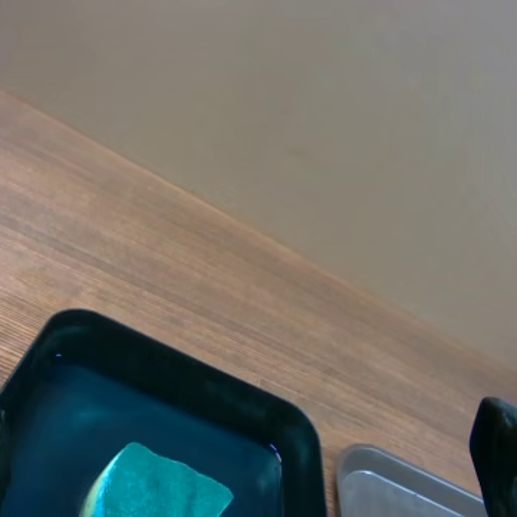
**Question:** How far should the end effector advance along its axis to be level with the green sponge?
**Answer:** 0.085m.

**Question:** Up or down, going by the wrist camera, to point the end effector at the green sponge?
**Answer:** Down.

